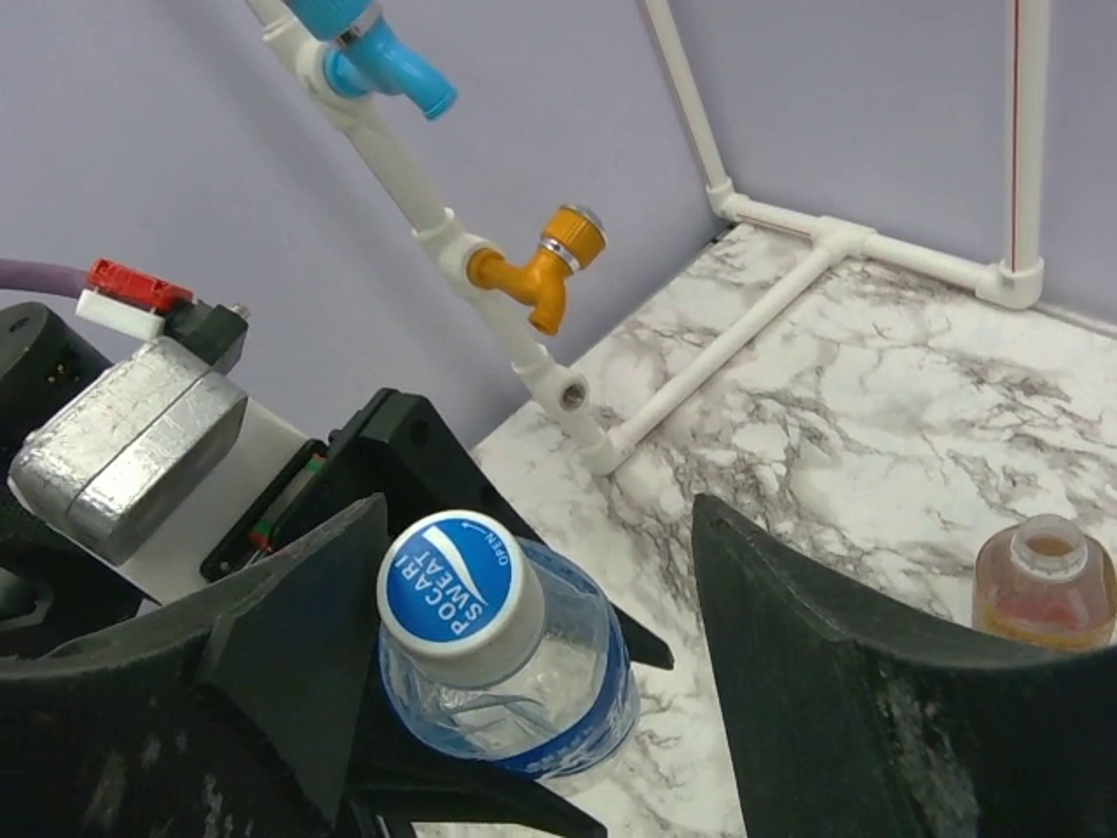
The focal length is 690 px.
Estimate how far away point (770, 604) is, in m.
0.09
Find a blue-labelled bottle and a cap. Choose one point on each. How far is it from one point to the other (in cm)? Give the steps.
Blue-labelled bottle: at (507, 671), depth ≈ 13.4 cm
Cap: at (459, 594), depth ≈ 12.6 cm
Difference across the image ≈ 1.9 cm
Depth difference = 13.4 − 12.6 = 0.8 cm
Straight-line distance = √(difference across the image² + depth difference²) = √(1.9² + 0.8²) = 2.1 cm
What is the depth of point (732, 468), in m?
0.65
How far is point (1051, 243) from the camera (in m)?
0.56
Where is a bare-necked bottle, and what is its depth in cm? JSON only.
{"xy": [1044, 592], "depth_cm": 33.2}
